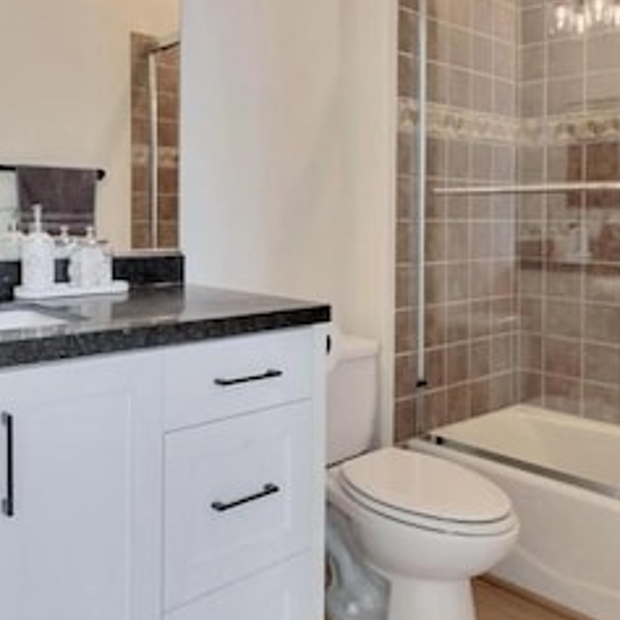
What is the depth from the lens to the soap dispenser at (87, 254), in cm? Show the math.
Edges: (88, 226), (88, 289)
Physical size across the line of sight: about 14.3 cm
Size in the image = 289 - 226 = 63 px
Focal length: about 720 px
Depth = focal length * physical size / size in the image = 720 * 14.3 / 63 = 163.4 cm
